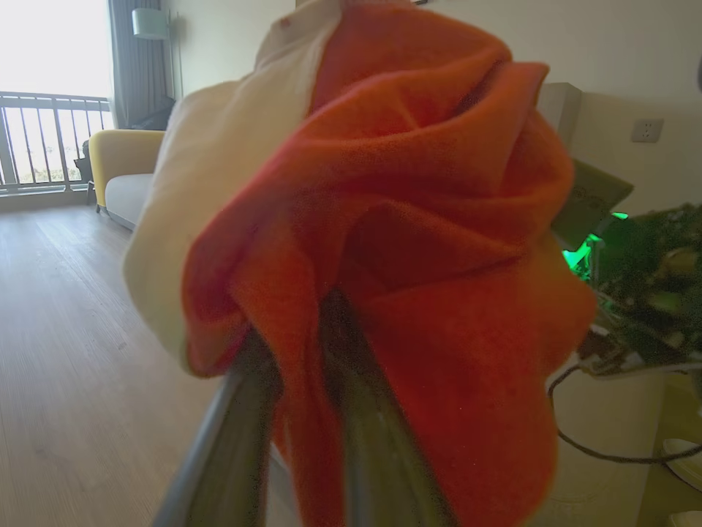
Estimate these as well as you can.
> Let me know the depth of the spot at pixel (539, 30).
[a] 241 cm
[b] 152 cm
[b]
> Tell me how far into the scene the spot at pixel (113, 364) sits, measured from the camera.
[a] 54 cm
[b] 97 cm
[b]
> How far is the spot at pixel (1, 184) from me, looking through this camera?
[a] 116 cm
[b] 248 cm
[b]
> depth check: the spot at pixel (582, 414) vs the spot at pixel (35, 55), which is farther
[a] the spot at pixel (582, 414)
[b] the spot at pixel (35, 55)
[b]
> Which is nearer in depth, the spot at pixel (45, 133) or the spot at pixel (689, 194)?
[a] the spot at pixel (45, 133)
[b] the spot at pixel (689, 194)
[b]
> What's the spatial distance between the spot at pixel (35, 55) and the spot at pixel (1, 184)?
[a] 105 cm
[b] 61 cm
[a]
